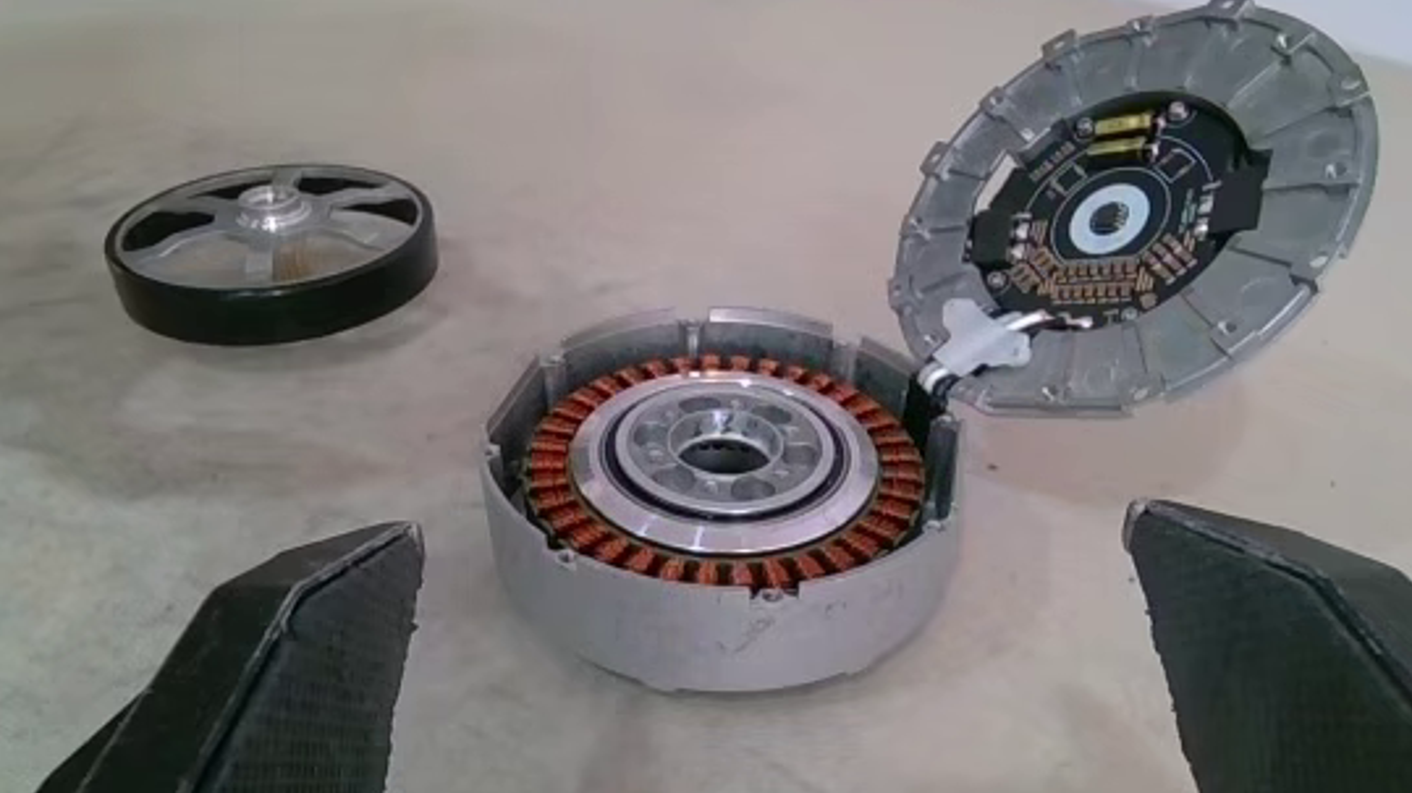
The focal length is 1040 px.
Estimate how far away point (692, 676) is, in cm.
16.5
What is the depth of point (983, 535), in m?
0.20
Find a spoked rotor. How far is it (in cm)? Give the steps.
Pixel: (271, 255)
Opposite edges: (110, 275), (433, 235)
Size in the image = sqrt((433 - 110)^2 + (275 - 235)^2) = 325 px
True size ≈ 8.3 cm
Depth = focal length * true size / size in the image = 1040 * 8.3 / 325 = 26.6 cm
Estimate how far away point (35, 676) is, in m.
0.17
